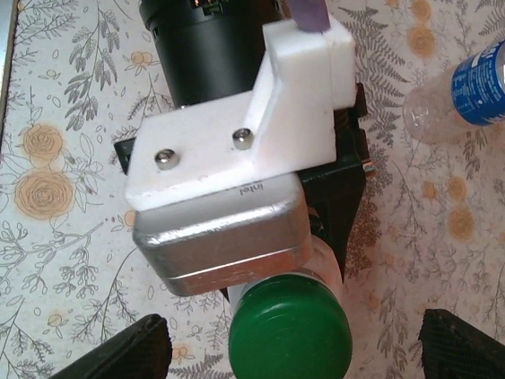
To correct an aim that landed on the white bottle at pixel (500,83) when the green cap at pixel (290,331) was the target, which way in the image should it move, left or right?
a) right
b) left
b
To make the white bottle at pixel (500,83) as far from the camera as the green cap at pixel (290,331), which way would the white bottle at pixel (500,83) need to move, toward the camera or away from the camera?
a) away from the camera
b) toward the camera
b
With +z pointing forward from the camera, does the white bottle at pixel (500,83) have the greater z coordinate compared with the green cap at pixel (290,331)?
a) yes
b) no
a
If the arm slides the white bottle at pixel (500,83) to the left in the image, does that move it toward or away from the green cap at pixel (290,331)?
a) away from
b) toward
b
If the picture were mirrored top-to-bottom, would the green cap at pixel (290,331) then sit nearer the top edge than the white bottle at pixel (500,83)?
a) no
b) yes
b
